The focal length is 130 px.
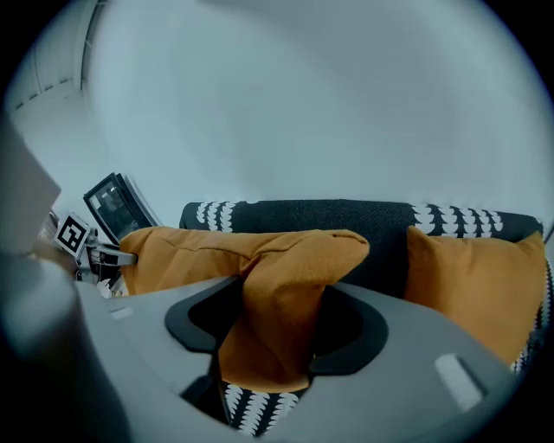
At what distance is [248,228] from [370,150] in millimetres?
330

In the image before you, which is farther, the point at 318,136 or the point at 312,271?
the point at 318,136

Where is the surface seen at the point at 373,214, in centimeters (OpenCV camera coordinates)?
(19.3, -1.1, 22.9)

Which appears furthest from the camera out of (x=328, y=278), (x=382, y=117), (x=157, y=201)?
(x=157, y=201)

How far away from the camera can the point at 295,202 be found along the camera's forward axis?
300mm

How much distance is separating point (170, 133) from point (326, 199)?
1.781 feet

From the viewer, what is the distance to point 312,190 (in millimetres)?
291

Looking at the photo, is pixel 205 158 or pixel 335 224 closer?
pixel 335 224

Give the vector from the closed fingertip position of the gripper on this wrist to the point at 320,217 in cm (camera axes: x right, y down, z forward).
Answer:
(9.9, -5.7, 16.2)

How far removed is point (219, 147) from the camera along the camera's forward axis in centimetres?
30.6

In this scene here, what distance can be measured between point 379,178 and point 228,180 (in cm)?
38.2

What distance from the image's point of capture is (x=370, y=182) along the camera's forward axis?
0.757 ft

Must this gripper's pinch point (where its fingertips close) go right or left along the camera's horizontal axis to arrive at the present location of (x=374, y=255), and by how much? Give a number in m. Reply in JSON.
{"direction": "right", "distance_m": 0.194}

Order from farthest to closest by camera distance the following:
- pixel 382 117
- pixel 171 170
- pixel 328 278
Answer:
pixel 171 170 > pixel 382 117 > pixel 328 278

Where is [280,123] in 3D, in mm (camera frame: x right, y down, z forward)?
(7, -191, 225)

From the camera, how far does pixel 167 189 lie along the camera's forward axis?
541 mm

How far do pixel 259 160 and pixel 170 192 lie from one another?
0.565 metres

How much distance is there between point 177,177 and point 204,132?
276 millimetres

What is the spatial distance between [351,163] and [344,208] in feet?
0.299

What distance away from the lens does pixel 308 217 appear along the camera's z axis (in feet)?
0.915

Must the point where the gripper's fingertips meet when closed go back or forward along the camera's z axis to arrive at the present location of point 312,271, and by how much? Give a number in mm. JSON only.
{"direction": "back", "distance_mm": 34}

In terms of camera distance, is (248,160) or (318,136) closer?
(318,136)

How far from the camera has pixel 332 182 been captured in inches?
10.36

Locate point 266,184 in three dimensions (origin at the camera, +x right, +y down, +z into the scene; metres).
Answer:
(-0.028, -0.089, 0.328)

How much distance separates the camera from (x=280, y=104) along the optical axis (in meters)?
0.202

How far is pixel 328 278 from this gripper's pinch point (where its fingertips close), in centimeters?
5.4

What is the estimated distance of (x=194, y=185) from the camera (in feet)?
1.443
